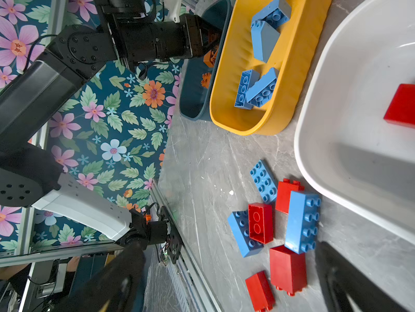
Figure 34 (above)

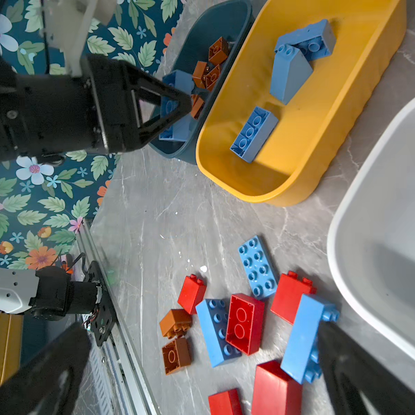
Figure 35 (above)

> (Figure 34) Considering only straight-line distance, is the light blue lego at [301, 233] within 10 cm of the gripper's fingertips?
no
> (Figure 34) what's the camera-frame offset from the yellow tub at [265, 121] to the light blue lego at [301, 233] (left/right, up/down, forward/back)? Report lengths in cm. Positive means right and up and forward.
(3.6, -12.3, -2.1)
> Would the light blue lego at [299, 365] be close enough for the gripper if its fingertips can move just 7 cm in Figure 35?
no
